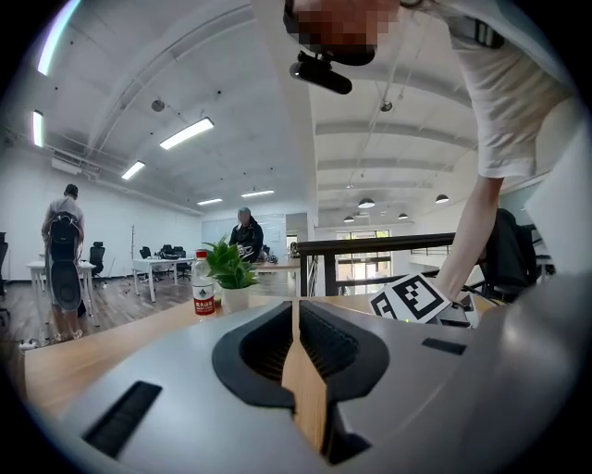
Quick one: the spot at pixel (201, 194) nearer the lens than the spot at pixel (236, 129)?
no
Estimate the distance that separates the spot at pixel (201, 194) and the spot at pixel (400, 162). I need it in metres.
8.73 metres
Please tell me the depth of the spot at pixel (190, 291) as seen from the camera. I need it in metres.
2.80 metres
